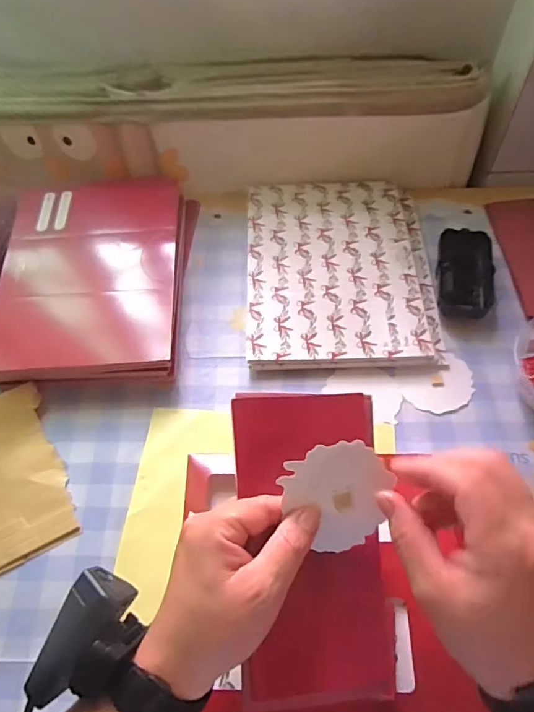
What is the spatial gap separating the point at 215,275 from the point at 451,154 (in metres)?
0.301

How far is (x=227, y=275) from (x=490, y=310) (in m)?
0.277

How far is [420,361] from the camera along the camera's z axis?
45.8cm

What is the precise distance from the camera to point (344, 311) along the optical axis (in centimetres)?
49.1

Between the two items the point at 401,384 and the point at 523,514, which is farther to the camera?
the point at 401,384

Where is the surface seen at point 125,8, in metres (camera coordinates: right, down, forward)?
(-0.167, -0.397, 0.623)

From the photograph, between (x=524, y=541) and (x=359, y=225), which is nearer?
(x=524, y=541)

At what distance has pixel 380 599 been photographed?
0.276 metres

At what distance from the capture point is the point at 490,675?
218 millimetres

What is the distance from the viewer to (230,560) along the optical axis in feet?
0.780

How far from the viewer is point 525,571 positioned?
20.3 cm

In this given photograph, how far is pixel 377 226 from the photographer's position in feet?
1.843

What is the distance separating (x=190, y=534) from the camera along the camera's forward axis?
243 millimetres

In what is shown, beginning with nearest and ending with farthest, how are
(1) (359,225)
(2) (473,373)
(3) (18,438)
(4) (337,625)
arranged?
1. (4) (337,625)
2. (3) (18,438)
3. (2) (473,373)
4. (1) (359,225)

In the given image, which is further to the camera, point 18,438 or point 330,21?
point 330,21

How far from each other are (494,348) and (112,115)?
0.476m

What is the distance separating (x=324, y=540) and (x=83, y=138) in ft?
1.739

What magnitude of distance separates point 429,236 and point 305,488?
1.315 ft

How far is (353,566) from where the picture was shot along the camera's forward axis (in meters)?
0.280

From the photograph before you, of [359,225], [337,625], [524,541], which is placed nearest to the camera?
[524,541]

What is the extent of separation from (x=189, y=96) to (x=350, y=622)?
554 millimetres

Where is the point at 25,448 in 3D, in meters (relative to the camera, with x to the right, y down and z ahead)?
(-0.215, 0.085, 0.410)

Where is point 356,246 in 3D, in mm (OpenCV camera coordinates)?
(96, -112, 545)
